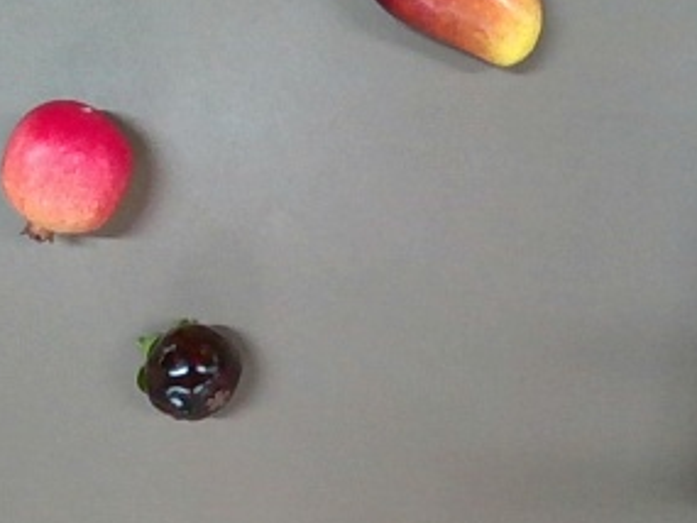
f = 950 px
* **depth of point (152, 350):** 59 cm
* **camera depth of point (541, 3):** 56 cm
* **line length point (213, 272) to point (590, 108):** 26 cm
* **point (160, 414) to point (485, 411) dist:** 21 cm
